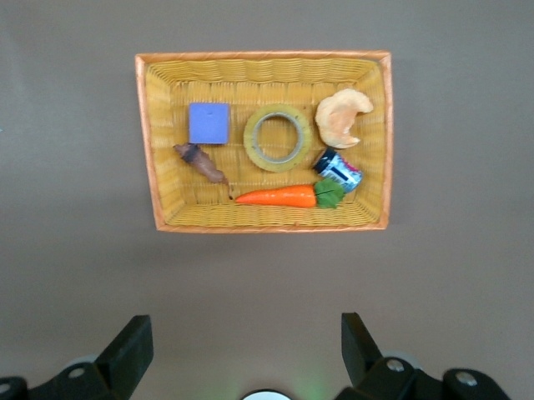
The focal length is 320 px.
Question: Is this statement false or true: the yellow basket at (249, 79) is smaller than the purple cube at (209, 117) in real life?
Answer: False

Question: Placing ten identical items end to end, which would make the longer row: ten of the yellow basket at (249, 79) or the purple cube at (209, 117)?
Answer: The yellow basket

